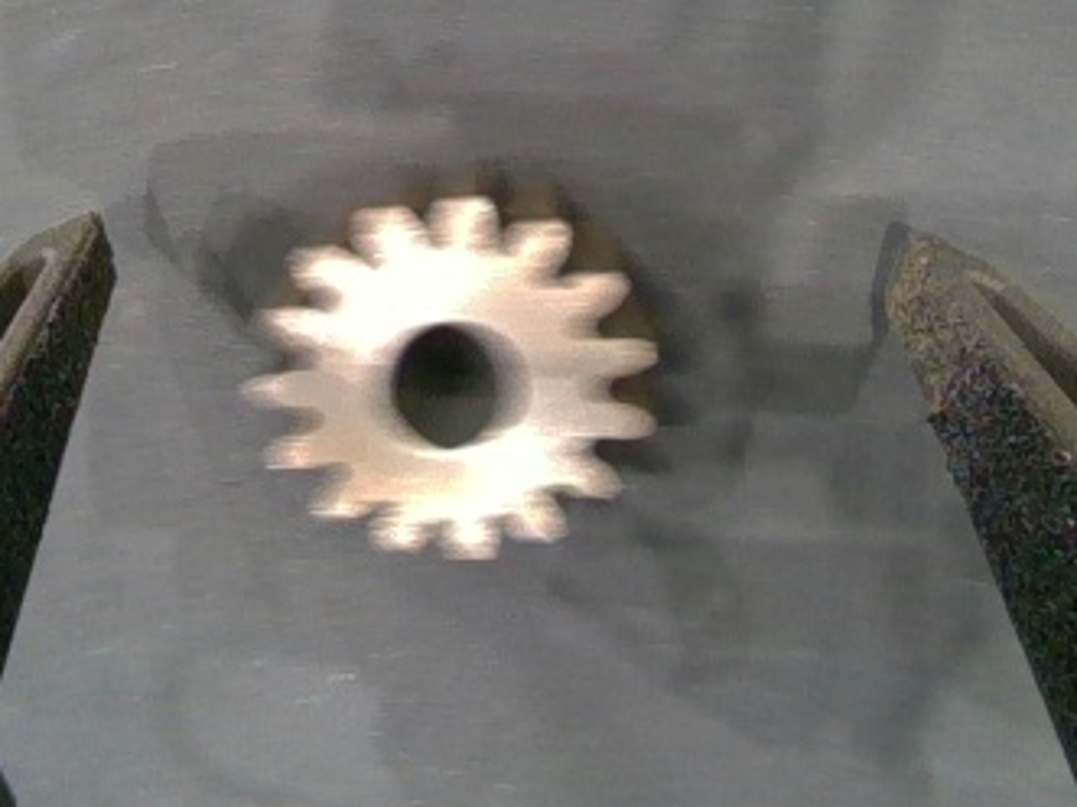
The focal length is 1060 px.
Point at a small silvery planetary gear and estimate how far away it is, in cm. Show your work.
Position in the image: (447, 294)
Edges: (432, 537), (475, 198)
Size in pixels = sqrt((475 - 432)**2 + (537 - 198)**2) = 342 px
Physical size ~ 4.0 cm
Depth = focal length * physical size / size in pixels = 1060 * 4.0 / 342 = 12.4 cm
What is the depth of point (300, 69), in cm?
13.1
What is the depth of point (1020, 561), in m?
0.097
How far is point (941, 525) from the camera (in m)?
0.145
